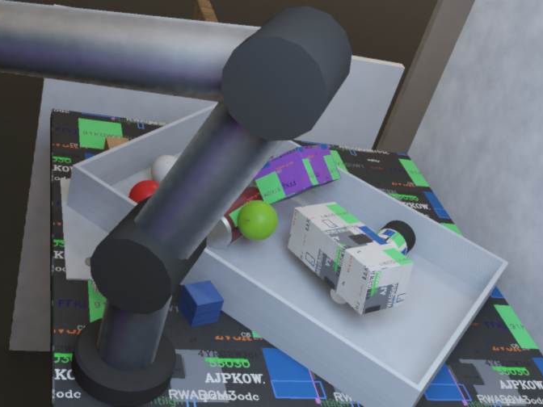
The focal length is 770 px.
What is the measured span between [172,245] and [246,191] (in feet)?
1.483

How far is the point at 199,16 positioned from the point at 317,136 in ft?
4.142

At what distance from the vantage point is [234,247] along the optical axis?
1224mm

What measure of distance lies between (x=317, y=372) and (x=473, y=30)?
801mm

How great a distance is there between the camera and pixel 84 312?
102.1cm

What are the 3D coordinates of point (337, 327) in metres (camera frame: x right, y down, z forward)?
(0.097, 0.183, 1.135)

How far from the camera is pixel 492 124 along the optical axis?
1421 millimetres

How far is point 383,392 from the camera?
3.273ft

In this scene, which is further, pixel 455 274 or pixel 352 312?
pixel 455 274

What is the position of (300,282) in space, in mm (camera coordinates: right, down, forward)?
(46, 123, 1199)

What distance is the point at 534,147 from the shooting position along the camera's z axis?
130.6 centimetres

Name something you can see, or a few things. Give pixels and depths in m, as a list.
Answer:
- cube (200, 303): 1.038 m
- box (350, 257): 1.081 m

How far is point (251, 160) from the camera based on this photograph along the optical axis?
734 millimetres

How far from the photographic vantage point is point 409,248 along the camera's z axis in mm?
1298

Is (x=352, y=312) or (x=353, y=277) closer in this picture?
(x=353, y=277)

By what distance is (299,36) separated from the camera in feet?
2.153

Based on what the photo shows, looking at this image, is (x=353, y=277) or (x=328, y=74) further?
(x=353, y=277)

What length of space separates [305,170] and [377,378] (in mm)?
360
